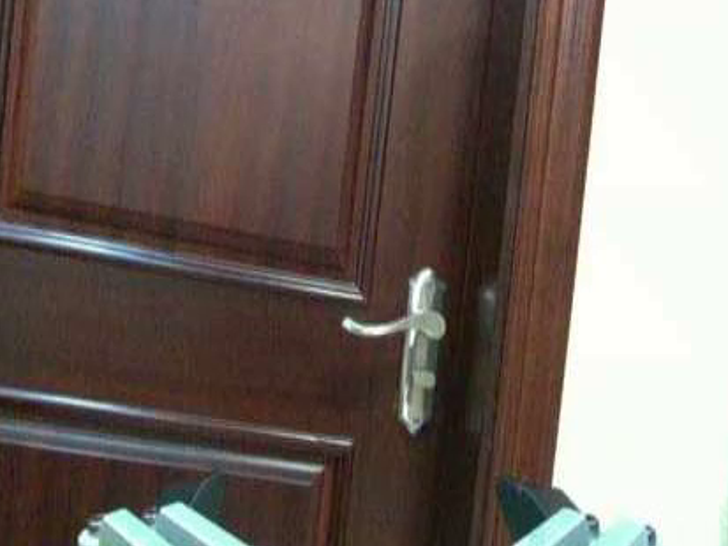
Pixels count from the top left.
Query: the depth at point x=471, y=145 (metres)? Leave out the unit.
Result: 0.699
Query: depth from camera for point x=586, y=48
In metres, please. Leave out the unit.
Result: 0.613
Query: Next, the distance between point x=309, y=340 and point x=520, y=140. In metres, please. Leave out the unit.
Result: 0.284
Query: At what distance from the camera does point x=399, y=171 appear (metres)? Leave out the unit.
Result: 0.688
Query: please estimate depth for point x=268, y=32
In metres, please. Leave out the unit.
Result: 0.665
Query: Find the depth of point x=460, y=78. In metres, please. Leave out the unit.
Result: 0.699
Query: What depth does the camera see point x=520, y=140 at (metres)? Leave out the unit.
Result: 0.621
